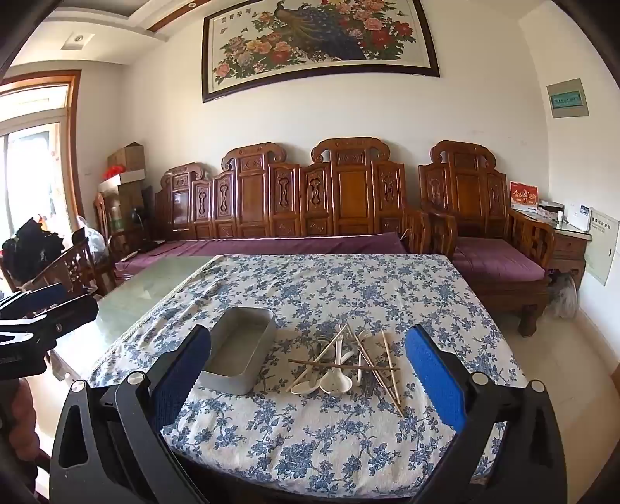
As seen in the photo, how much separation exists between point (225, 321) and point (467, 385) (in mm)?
539

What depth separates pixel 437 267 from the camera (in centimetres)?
76.8

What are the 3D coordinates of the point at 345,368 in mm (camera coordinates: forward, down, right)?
(403, 195, 67)

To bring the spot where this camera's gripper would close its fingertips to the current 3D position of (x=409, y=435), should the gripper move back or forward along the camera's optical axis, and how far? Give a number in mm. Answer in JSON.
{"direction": "forward", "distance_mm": 136}

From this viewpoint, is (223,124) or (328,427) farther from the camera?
(223,124)

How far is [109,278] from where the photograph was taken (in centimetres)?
152.0

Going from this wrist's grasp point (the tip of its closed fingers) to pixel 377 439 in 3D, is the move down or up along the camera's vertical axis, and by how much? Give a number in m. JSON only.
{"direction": "down", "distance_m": 0.227}

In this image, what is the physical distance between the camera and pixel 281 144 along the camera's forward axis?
1568mm

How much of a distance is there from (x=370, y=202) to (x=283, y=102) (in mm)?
958

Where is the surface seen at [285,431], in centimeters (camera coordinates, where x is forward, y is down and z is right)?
(30.1, 26.3, -3.7)

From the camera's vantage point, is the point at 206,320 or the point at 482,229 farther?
the point at 482,229

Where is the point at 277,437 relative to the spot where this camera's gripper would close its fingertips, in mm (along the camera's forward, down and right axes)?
(161, 232, -48)

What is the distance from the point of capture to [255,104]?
1.48 meters

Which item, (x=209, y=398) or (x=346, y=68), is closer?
(x=209, y=398)

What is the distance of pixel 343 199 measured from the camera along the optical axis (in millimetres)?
1525

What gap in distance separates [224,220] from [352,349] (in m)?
1.56

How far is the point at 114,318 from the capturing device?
0.59 meters

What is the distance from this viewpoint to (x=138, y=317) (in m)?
0.61

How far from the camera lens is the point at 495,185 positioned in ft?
4.04

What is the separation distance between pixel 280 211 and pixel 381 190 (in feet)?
2.30

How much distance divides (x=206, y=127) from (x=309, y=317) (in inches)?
71.31

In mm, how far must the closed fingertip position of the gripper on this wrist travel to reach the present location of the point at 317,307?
503

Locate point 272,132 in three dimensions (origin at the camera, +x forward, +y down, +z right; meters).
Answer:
(1.543, -0.935, -0.258)

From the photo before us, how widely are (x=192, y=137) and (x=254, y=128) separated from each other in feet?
1.97

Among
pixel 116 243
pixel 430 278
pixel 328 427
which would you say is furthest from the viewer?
pixel 116 243

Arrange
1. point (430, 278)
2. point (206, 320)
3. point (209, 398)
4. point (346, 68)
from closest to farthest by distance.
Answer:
point (209, 398) < point (206, 320) < point (430, 278) < point (346, 68)

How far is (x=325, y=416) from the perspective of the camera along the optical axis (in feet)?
1.06
